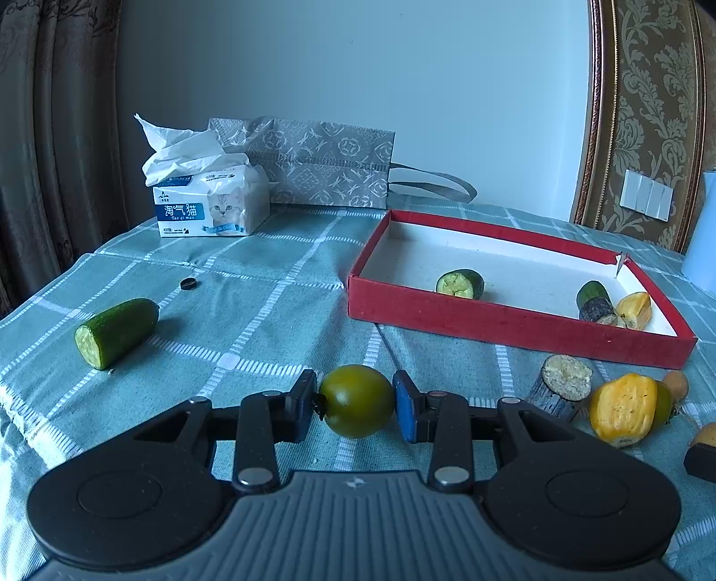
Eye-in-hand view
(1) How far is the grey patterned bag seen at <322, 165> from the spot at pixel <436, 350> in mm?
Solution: ~351 mm
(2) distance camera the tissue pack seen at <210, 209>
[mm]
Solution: ~360 mm
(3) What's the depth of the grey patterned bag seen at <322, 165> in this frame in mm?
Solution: ~466 mm
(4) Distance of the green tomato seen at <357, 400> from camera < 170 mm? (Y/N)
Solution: Y
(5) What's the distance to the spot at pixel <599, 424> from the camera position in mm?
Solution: ~145 mm
